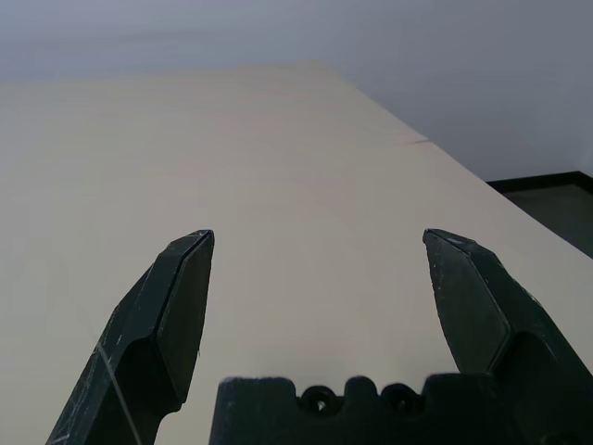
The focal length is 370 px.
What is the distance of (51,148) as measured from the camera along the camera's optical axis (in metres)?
0.515

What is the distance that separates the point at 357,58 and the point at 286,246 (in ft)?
2.608

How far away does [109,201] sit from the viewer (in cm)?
38.5

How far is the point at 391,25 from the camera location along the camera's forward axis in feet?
3.003

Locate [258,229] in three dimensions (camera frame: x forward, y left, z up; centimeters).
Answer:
(33.2, 3.0, -0.6)

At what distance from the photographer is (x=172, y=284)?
0.294 feet

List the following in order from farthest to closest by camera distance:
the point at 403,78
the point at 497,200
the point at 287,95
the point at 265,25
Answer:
1. the point at 403,78
2. the point at 265,25
3. the point at 287,95
4. the point at 497,200

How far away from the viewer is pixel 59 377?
0.213 m

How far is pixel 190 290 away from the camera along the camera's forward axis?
0.328 ft

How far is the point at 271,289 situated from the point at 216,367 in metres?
0.070

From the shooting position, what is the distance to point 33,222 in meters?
0.356

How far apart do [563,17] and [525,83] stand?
18.6 centimetres

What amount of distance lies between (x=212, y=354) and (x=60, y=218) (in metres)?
0.244

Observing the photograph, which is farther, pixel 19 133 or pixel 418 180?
pixel 19 133

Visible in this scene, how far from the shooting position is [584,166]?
4.668 feet

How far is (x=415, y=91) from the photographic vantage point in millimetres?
1049

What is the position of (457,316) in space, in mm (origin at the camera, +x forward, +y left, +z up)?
(100, -46, -26)

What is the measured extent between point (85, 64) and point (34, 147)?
1.192ft

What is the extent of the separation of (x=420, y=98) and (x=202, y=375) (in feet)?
3.479

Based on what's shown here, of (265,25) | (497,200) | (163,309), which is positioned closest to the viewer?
(163,309)

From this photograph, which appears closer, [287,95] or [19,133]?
[19,133]

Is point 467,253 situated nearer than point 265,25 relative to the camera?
Yes

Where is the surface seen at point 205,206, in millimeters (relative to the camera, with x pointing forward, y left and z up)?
(370, 87, 17)
